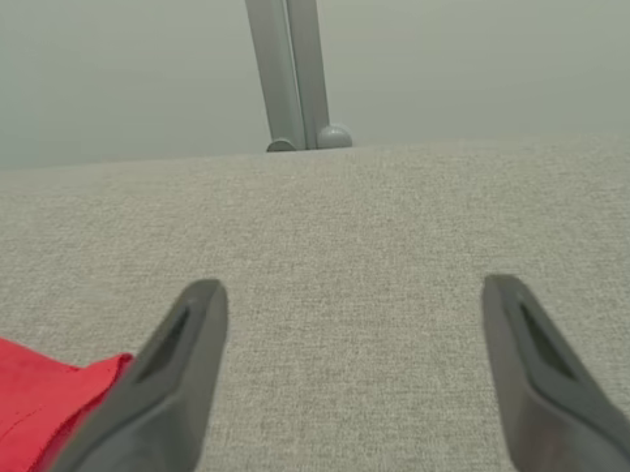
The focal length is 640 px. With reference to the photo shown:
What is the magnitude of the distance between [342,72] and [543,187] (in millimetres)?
397

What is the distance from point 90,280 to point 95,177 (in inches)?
5.47

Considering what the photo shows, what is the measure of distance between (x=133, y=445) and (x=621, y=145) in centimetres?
38.9

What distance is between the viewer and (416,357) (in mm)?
248

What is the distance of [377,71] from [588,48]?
218 mm

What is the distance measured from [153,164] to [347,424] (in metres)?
0.28

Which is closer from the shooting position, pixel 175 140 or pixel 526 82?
pixel 526 82

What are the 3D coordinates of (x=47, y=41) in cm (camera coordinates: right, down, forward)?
(-28.8, -21.1, 70.5)

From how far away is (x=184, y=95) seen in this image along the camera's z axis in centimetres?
72.6

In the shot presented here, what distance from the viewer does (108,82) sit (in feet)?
2.38

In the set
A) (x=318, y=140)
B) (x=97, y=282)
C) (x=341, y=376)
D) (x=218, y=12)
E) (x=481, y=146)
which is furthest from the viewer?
(x=318, y=140)

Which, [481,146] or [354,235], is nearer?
[354,235]

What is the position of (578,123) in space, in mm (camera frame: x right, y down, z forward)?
(291, -124, 702)

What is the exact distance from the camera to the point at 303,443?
0.730 feet

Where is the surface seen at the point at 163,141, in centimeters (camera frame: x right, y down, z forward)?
(-17.5, -11.0, 75.8)

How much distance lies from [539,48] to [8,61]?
0.58 m

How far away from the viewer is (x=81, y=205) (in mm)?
392

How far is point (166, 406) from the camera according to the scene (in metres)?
0.08

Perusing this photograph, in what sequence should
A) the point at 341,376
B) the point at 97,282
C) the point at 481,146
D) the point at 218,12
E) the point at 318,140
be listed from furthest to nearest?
the point at 318,140 → the point at 218,12 → the point at 481,146 → the point at 97,282 → the point at 341,376

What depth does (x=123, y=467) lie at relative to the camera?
7.4 cm

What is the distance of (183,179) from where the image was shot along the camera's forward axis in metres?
0.42

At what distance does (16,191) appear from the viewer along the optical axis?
0.43 m
